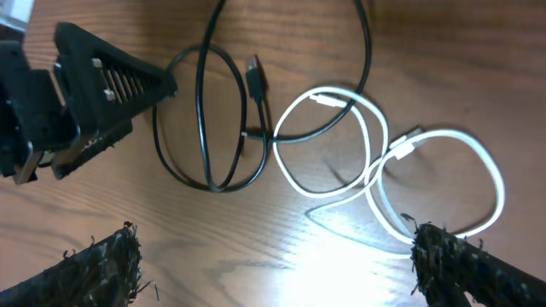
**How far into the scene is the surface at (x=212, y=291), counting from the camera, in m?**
0.312 m.

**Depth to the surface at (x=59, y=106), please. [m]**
0.162 m.

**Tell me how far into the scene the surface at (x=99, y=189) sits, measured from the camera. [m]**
0.371 m.

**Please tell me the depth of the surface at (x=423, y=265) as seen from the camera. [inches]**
3.3 in.

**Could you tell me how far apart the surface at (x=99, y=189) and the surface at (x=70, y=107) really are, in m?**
0.258 m.

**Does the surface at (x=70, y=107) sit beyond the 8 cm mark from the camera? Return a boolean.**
True

